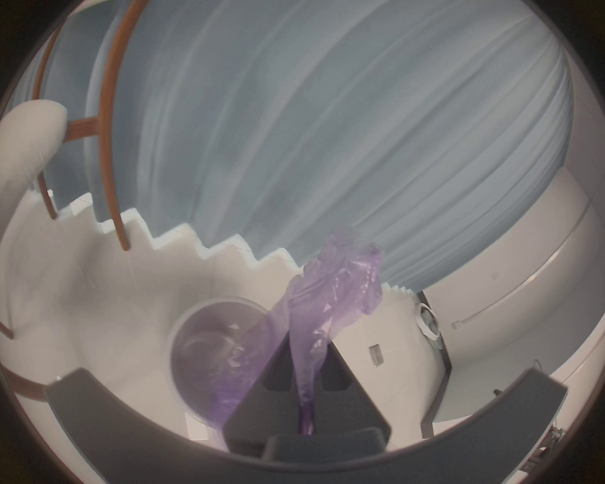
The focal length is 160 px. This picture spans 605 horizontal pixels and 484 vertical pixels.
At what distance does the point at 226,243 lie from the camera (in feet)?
1.938

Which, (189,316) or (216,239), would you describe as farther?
(216,239)

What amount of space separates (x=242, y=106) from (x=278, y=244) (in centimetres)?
39.6

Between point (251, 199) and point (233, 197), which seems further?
point (251, 199)

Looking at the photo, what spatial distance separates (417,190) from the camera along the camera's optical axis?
1.692ft

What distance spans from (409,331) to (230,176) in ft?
4.993

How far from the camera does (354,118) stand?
29.7 centimetres

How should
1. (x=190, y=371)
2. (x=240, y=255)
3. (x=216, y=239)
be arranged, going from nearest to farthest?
(x=190, y=371) < (x=216, y=239) < (x=240, y=255)

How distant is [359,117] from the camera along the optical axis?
291 millimetres

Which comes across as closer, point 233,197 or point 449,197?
point 233,197

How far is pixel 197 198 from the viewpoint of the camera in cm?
42.3

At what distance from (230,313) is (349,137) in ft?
1.505

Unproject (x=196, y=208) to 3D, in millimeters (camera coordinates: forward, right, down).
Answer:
(441, -324, -103)

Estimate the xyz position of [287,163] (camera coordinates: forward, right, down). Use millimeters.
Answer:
(410, -40, -210)

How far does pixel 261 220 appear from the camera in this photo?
522 millimetres

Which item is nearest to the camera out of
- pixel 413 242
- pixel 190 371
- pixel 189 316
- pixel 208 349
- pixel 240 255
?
pixel 189 316

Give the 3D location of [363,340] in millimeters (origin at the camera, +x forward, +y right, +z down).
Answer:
(733, 315, 505)

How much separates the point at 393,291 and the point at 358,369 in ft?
2.762

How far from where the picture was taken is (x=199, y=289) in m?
0.441

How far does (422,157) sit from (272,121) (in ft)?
1.417

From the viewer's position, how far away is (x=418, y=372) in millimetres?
825

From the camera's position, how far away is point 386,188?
1.523ft
